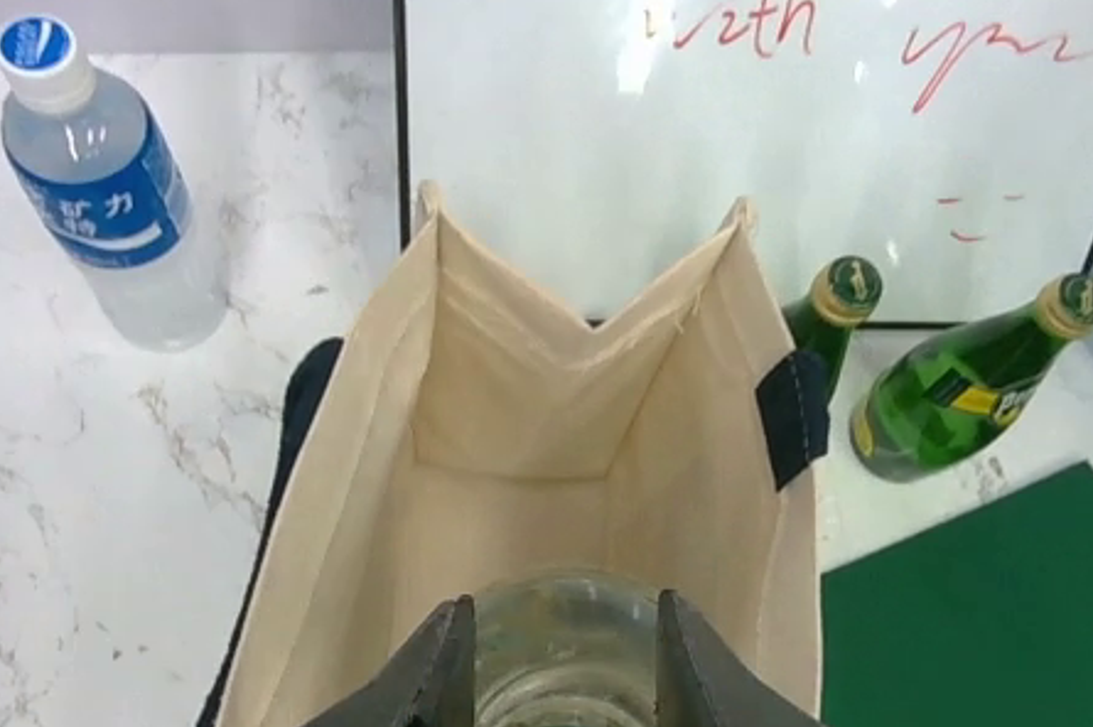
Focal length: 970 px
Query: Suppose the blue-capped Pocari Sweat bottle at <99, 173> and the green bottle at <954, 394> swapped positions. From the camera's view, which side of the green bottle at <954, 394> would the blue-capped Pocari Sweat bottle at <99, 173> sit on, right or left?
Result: Right
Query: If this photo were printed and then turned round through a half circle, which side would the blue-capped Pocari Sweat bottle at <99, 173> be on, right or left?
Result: Right
